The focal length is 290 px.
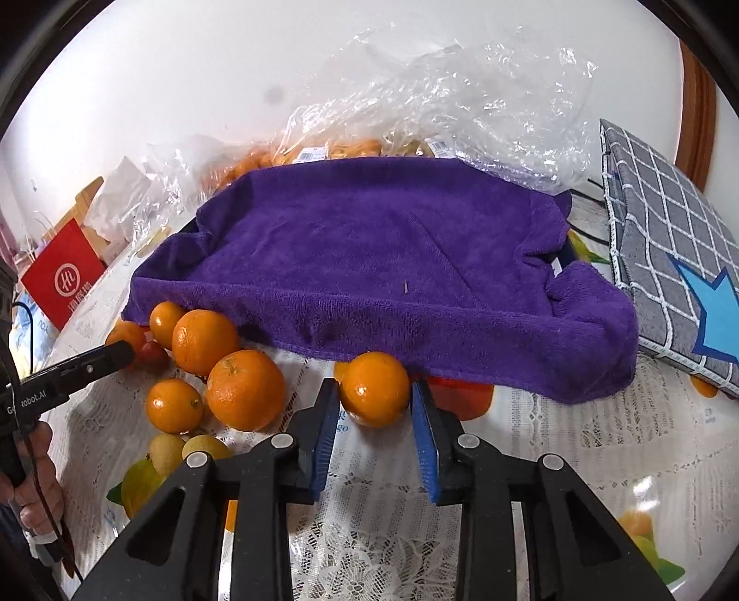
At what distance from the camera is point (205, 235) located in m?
0.236

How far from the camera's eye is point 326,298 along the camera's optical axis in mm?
131

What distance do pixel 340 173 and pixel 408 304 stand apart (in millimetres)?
221

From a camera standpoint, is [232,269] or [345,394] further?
[232,269]

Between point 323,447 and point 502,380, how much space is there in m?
0.091

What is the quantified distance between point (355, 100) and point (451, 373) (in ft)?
1.275

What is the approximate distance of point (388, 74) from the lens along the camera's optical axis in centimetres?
29.0

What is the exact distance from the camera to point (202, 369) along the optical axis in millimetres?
131

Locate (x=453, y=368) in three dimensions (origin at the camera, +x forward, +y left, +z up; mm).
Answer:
(131, -38, -26)

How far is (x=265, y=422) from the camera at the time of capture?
120mm

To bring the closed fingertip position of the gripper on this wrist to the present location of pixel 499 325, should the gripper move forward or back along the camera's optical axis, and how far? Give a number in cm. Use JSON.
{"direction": "back", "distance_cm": 1.8}

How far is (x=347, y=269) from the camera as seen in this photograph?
195 mm

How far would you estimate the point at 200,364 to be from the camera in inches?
5.10

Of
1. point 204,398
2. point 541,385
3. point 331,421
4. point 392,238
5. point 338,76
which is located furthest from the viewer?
point 338,76

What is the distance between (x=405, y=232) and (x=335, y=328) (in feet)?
0.367

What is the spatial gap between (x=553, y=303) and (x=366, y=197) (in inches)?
8.00

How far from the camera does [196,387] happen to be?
148 millimetres

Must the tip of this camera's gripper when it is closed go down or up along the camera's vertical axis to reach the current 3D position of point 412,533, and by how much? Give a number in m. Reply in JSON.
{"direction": "down", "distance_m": 0.052}

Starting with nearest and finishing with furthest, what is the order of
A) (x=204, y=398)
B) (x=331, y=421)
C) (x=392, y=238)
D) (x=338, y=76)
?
(x=331, y=421), (x=204, y=398), (x=392, y=238), (x=338, y=76)

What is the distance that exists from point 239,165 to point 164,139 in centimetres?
36.5

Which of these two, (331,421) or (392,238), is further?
(392,238)

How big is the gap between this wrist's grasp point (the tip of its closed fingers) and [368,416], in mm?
21

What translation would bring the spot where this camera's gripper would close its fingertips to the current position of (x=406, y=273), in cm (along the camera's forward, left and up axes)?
(5.5, -2.0, 6.3)

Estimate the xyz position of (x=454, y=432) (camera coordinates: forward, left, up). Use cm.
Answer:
(8.3, -2.5, -3.8)

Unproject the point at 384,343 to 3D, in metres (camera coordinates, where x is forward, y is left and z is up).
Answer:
(0.134, -0.005, -0.014)

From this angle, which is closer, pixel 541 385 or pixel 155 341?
pixel 541 385

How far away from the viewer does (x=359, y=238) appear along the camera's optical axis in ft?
0.720
